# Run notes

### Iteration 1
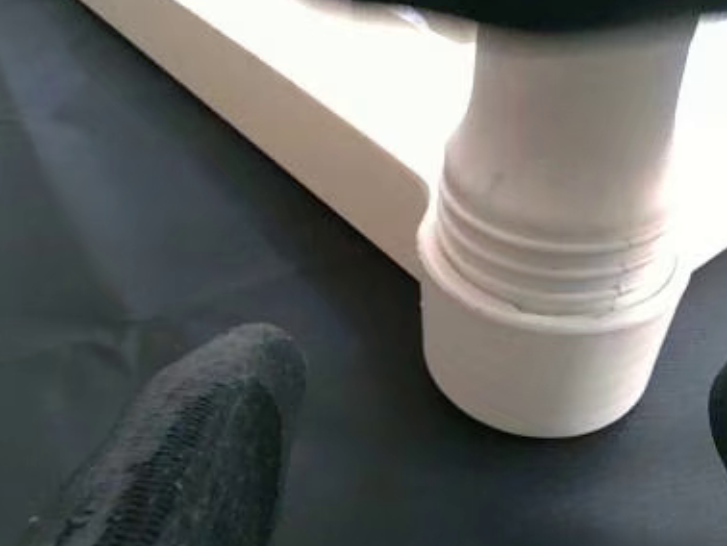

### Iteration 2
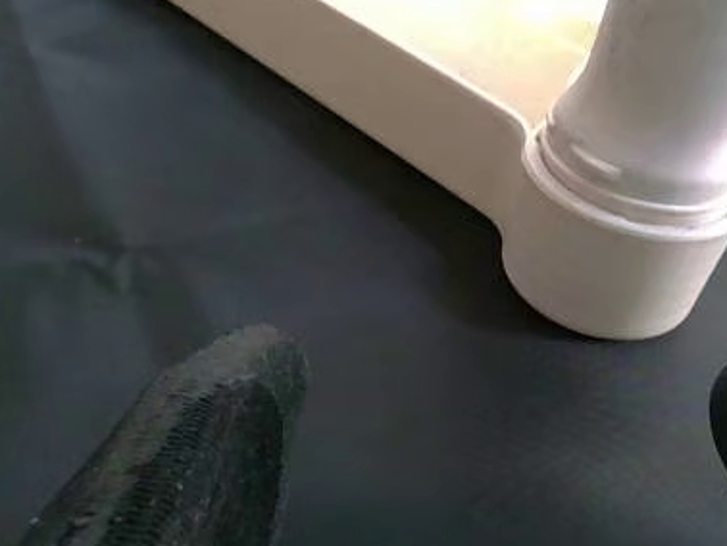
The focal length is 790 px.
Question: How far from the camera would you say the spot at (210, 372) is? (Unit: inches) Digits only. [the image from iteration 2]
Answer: 3.3


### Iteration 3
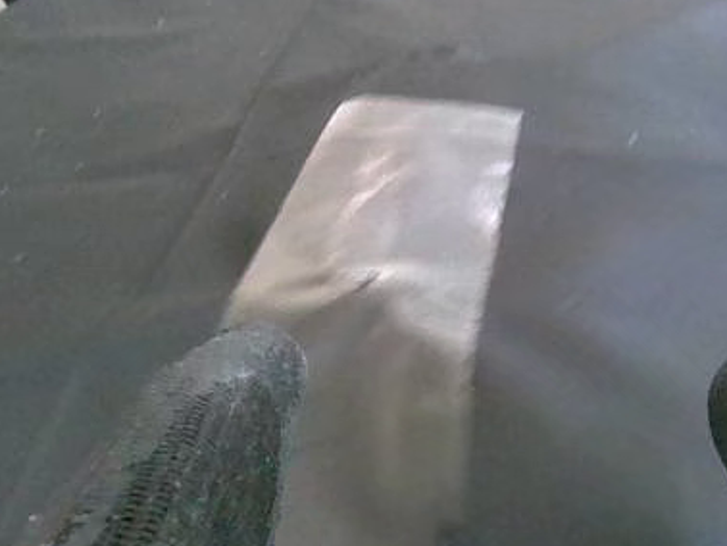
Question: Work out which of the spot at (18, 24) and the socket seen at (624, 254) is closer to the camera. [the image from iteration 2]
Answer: socket seen at (624, 254)

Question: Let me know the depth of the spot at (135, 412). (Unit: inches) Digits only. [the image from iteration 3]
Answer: 3.0

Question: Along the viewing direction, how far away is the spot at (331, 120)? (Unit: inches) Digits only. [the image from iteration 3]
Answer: 9.3

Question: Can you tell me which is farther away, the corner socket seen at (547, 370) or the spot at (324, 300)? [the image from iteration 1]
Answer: spot at (324, 300)

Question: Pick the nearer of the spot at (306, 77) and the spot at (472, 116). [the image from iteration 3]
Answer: spot at (472, 116)

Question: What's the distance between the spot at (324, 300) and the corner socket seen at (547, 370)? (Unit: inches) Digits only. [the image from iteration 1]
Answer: 2.7

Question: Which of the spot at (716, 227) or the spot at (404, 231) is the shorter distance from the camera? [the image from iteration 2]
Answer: spot at (716, 227)

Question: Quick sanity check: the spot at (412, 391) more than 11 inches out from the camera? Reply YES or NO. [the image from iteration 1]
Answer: NO.

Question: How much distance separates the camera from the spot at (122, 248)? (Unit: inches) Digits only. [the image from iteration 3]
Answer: 8.3

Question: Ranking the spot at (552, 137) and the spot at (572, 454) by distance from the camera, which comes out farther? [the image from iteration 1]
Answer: spot at (572, 454)

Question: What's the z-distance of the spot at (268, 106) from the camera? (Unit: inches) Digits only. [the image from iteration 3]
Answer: 10.1

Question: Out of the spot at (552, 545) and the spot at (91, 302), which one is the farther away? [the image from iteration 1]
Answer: spot at (91, 302)

